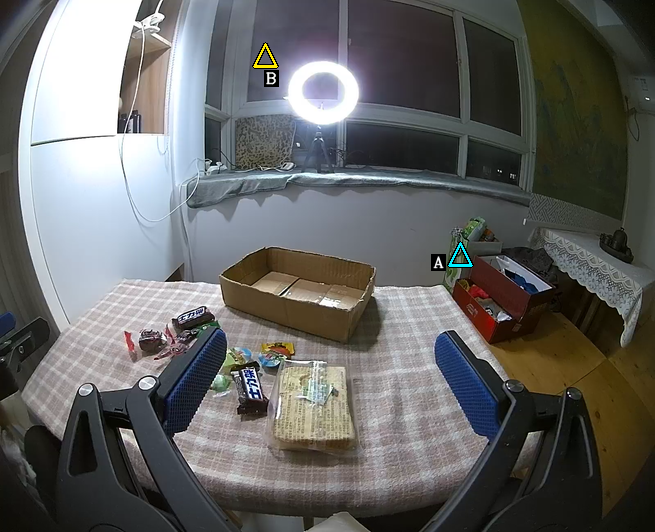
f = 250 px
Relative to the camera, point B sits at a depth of 122.2 cm.
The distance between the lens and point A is 89.7 cm.
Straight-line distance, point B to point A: 164.3 cm.
